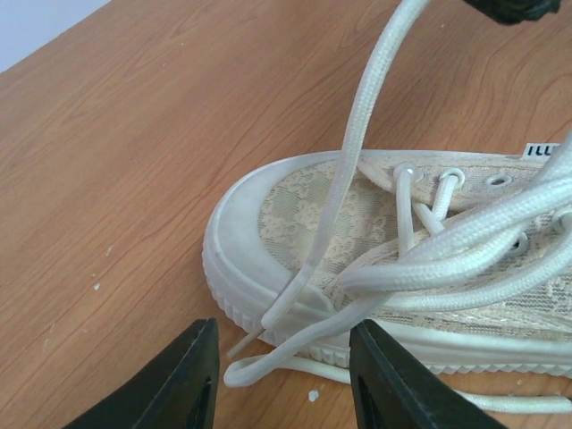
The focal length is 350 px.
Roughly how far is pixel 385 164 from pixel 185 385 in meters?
0.12

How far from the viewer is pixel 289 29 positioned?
1.085 ft

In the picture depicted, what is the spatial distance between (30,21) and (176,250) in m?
0.43

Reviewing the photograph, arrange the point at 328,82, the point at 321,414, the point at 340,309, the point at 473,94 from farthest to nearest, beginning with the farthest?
1. the point at 328,82
2. the point at 473,94
3. the point at 321,414
4. the point at 340,309

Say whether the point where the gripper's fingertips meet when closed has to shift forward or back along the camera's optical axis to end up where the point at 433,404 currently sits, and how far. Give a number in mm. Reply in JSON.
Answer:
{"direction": "back", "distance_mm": 42}

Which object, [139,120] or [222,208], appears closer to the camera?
[222,208]

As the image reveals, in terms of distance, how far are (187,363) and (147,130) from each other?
256 mm

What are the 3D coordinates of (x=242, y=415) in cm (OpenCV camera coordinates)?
(-1.7, 8.5, 14.9)

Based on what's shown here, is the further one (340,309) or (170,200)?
(170,200)

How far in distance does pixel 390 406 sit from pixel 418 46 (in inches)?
11.03

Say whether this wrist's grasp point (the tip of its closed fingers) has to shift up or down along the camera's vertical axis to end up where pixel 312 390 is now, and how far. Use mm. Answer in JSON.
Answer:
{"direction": "down", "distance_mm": 40}

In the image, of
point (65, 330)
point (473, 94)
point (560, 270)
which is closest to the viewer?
point (560, 270)

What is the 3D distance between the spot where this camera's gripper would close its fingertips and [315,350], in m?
0.04

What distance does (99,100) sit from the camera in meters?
0.33

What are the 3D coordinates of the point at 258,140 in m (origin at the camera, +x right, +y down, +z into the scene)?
(-0.017, -0.053, 0.248)

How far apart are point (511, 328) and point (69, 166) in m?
0.31

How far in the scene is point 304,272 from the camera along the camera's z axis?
126mm

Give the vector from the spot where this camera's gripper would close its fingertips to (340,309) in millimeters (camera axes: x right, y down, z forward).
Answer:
(18, -3, 22)

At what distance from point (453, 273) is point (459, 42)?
24.9 cm

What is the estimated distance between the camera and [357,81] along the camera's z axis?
26.2 centimetres

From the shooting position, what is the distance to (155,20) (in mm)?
415

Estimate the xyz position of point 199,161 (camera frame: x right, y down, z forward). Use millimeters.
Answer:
(-59, -39, 249)

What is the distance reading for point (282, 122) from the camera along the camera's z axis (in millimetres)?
254

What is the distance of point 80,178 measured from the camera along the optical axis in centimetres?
26.9

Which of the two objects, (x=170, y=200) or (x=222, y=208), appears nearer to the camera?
(x=222, y=208)

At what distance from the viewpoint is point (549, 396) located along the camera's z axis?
0.13m

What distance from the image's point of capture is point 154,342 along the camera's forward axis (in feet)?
0.58
